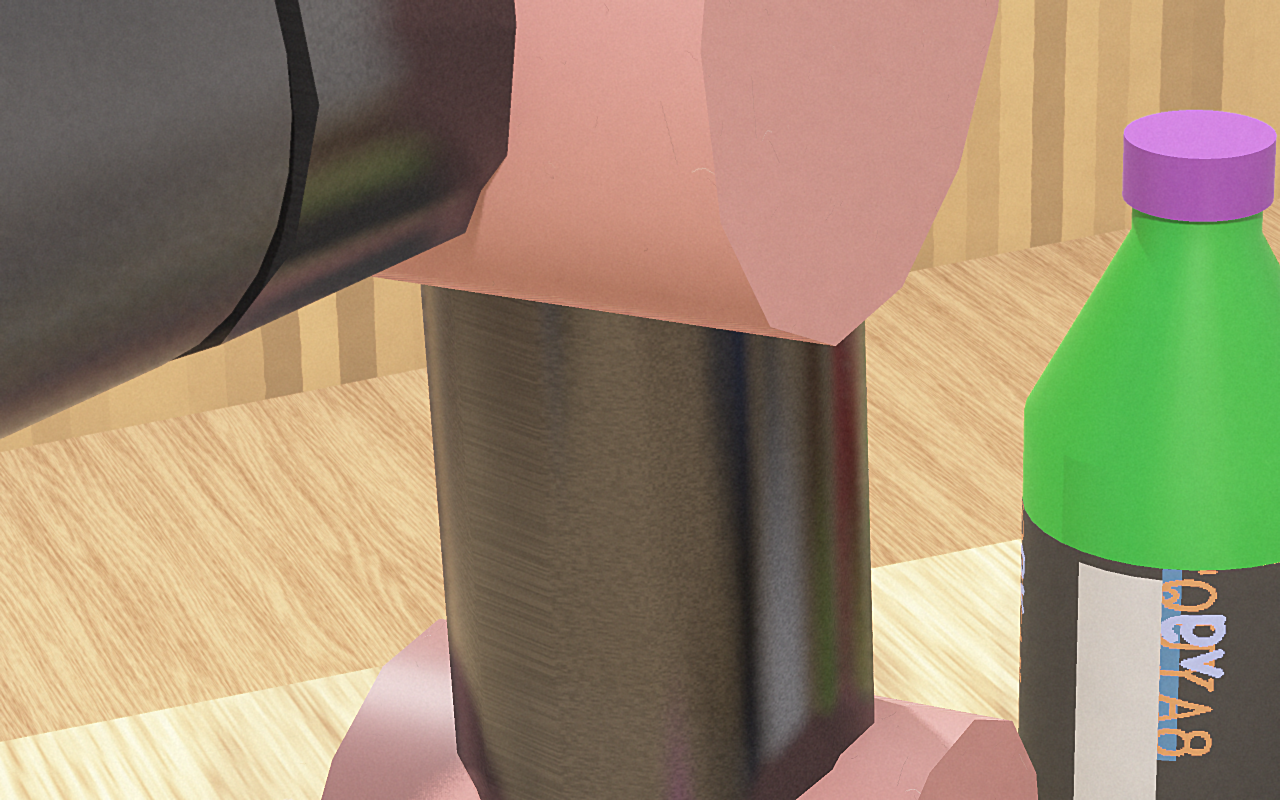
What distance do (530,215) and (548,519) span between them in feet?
0.576

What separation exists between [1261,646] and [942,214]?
2.666 meters

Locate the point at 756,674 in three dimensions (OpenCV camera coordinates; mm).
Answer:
(17, 41, 578)

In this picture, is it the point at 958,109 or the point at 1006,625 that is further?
the point at 1006,625

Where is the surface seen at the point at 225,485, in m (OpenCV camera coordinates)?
(-0.323, 0.067, 3.045)

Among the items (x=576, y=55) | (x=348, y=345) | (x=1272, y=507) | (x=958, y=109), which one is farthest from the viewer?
(x=348, y=345)

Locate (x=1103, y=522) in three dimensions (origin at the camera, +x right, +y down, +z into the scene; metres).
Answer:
(0.092, 0.024, 0.778)

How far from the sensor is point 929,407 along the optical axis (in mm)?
3158

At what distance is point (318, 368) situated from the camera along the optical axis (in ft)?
10.552

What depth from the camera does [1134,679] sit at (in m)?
0.787

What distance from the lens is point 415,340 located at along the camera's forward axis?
3.247m

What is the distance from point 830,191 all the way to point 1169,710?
39.7 cm

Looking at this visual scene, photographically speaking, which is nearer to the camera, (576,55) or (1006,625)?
(576,55)

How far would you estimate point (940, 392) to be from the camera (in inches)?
125.44

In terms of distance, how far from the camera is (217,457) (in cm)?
309.6

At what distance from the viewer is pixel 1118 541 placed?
2.552 ft

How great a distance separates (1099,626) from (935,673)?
21.2cm

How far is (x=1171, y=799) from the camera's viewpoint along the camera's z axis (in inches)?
31.30

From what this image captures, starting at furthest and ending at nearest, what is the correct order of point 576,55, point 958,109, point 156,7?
point 958,109
point 576,55
point 156,7

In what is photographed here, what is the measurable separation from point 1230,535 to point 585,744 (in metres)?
0.228

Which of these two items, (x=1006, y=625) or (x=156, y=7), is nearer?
(x=156, y=7)

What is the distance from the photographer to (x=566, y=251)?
0.400 metres

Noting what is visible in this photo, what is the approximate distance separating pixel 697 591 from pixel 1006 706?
1.380ft
